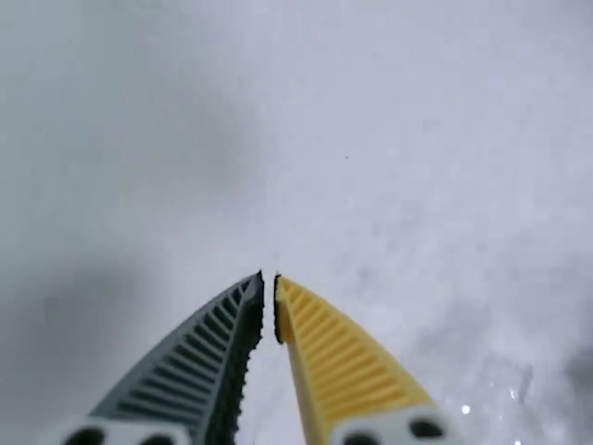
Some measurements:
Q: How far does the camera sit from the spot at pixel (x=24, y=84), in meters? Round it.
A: 0.19 m or so.
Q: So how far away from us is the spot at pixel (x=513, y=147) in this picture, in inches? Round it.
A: It's about 8 in away.
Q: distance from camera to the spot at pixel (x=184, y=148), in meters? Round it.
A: It's roughly 0.19 m from the lens.
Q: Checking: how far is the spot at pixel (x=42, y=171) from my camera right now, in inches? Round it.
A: 7 in or so.
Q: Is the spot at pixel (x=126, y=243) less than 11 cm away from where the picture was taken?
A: no
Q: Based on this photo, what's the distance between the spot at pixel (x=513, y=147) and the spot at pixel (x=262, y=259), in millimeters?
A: Looks like 126 mm.
